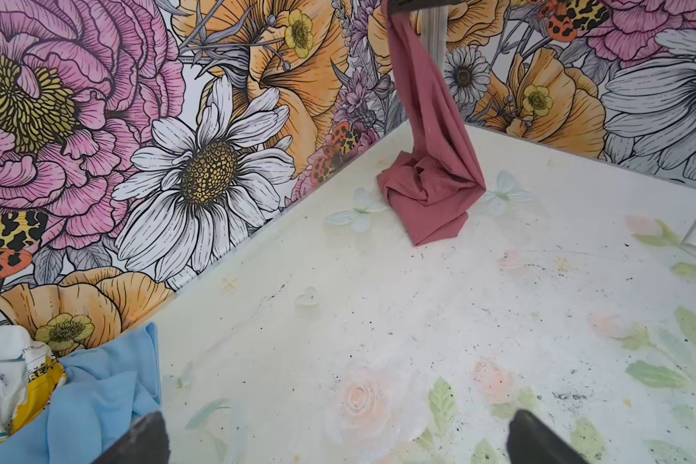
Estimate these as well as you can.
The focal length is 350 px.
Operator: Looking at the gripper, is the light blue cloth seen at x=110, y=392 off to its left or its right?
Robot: left
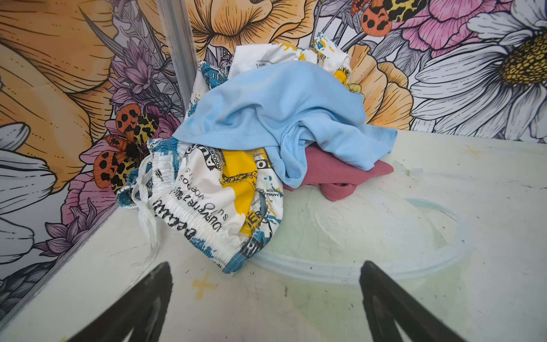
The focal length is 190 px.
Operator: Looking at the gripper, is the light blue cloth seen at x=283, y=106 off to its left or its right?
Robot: right
